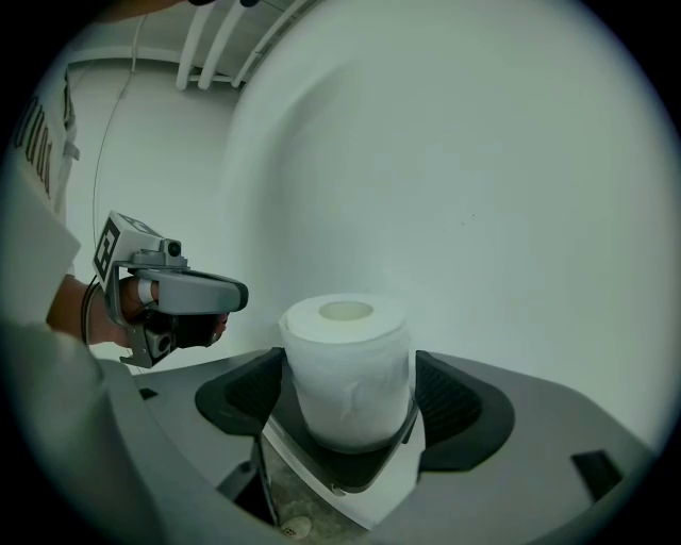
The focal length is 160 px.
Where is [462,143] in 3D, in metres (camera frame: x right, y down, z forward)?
(0.103, -0.110, 0.095)

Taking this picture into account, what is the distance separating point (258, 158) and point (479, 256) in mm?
456

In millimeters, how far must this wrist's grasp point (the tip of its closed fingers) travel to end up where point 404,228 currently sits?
116

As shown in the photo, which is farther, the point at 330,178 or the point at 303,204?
the point at 303,204

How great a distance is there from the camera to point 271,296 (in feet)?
0.906

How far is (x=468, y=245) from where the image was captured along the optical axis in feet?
0.342

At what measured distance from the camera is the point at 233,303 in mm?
123

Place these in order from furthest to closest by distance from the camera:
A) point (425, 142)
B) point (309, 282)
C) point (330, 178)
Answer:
point (309, 282) > point (330, 178) > point (425, 142)

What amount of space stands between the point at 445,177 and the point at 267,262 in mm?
285

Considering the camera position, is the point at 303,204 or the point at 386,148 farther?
the point at 303,204

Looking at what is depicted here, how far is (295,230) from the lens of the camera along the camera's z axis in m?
0.232

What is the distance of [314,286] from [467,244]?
0.178 meters

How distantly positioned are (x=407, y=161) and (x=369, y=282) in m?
0.125

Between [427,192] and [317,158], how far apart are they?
0.164 m

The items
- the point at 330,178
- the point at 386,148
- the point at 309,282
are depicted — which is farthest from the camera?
the point at 309,282

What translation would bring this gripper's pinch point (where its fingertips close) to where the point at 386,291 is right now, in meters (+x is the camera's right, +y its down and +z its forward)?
(0.051, -0.034, 0.046)

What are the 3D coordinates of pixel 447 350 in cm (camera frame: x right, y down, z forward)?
(9.3, 7.0, 11.8)

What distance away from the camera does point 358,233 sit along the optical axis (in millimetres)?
169

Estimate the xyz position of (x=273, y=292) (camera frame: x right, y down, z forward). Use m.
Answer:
(-0.121, 0.036, 0.270)

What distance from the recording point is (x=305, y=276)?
0.222 m

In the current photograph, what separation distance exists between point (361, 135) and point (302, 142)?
0.408 feet

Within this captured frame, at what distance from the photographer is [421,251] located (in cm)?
12.9

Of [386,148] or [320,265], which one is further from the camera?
[320,265]

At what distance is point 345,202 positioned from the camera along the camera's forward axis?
0.176 m

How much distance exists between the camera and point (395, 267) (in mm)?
145

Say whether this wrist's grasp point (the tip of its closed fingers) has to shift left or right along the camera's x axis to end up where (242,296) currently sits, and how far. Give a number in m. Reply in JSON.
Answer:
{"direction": "left", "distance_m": 0.084}
